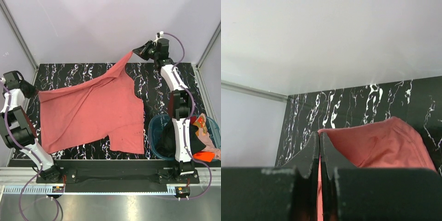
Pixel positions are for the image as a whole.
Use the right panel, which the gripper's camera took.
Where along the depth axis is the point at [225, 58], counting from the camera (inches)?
14.9 inches
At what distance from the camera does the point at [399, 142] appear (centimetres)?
30.5 centimetres
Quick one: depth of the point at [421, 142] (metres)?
0.291 metres
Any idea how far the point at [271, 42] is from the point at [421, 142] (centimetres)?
28.0 centimetres
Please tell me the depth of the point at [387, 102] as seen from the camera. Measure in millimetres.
370 millimetres
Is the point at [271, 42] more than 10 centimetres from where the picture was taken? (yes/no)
yes
